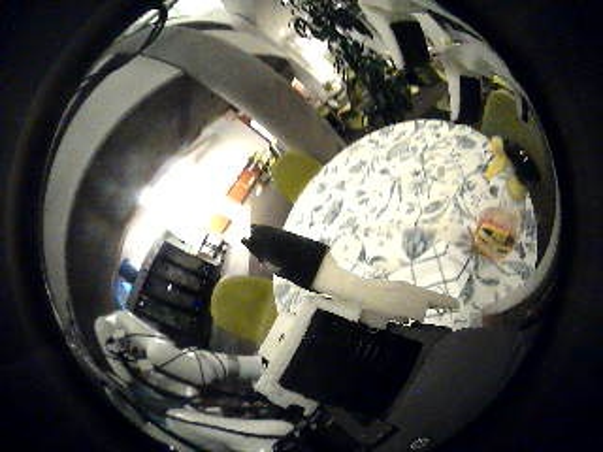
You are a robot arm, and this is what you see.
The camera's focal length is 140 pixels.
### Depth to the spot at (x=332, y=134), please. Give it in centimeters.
160 cm

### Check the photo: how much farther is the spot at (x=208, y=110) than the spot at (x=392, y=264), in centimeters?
149 cm

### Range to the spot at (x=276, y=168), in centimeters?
139 cm

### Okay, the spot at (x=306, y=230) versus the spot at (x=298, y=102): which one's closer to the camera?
the spot at (x=306, y=230)

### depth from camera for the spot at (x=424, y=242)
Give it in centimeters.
26 cm

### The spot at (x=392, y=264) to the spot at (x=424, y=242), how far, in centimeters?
9 cm

